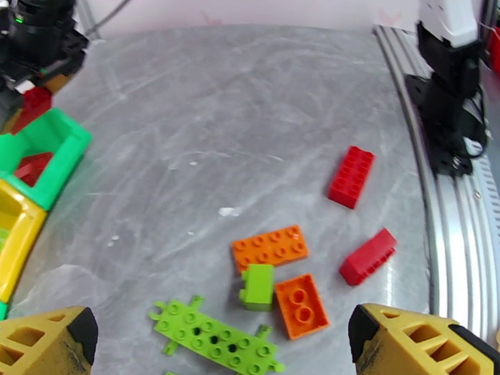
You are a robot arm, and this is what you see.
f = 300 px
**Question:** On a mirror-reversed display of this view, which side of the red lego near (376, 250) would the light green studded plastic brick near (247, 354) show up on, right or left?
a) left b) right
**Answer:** b) right

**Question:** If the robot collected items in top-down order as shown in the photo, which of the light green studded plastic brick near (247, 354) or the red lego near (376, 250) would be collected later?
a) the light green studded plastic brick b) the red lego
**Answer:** a) the light green studded plastic brick

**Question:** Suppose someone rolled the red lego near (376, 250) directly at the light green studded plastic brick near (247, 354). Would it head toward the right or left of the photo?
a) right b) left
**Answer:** b) left

